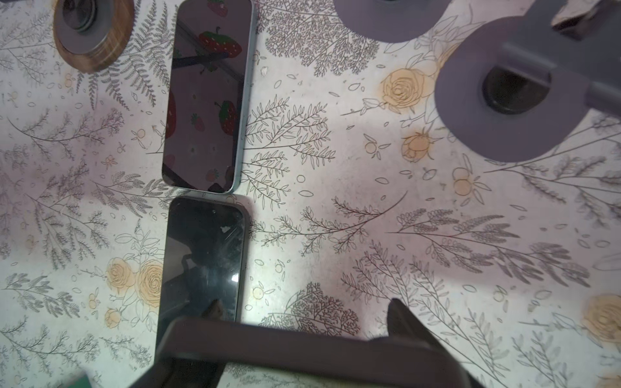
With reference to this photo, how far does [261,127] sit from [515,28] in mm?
181

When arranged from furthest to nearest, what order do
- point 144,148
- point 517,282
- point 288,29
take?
point 144,148, point 288,29, point 517,282

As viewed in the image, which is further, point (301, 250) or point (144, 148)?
point (144, 148)

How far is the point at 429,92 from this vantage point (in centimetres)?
14.9

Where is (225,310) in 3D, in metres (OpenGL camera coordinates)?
(-0.063, -0.089, -0.170)

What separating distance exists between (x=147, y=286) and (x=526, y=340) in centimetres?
28.6

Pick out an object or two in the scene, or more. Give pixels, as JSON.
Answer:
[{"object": "held phone", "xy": [302, 349]}]

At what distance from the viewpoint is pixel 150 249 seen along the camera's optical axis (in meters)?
0.196

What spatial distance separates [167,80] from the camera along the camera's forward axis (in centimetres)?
19.7

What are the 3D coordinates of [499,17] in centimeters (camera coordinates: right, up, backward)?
(12.6, 10.4, -14.1)

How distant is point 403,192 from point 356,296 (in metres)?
0.077

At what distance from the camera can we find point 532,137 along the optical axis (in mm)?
136

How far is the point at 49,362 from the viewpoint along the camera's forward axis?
21.7 centimetres

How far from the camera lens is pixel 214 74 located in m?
0.176

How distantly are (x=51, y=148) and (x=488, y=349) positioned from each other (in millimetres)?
411

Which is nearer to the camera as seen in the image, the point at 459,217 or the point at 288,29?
the point at 459,217

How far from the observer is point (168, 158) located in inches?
7.29

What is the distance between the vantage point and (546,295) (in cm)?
13.3
